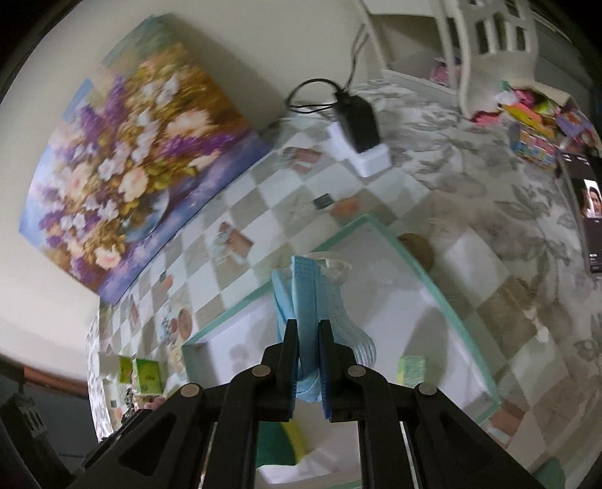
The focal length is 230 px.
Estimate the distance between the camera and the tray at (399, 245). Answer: Roughly 22.5 cm.
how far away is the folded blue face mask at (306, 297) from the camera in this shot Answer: About 11.9 cm from the camera.
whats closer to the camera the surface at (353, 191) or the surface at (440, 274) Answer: The surface at (440, 274), I think.
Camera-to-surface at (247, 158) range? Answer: It's 39.7 cm away.
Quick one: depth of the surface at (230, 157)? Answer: The depth is 38.5 cm.
